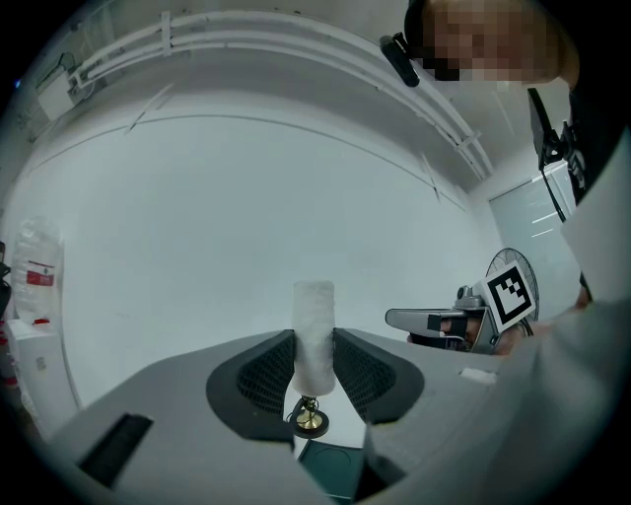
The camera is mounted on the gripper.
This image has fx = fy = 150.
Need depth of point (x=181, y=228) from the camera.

The depth is 46.2 centimetres.

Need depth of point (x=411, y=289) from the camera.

The depth is 74.4 centimetres.

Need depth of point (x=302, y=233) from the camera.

The depth is 62.1 centimetres.

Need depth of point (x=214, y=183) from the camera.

The depth is 54.9 centimetres.

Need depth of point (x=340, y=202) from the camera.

The depth is 73.5 centimetres.

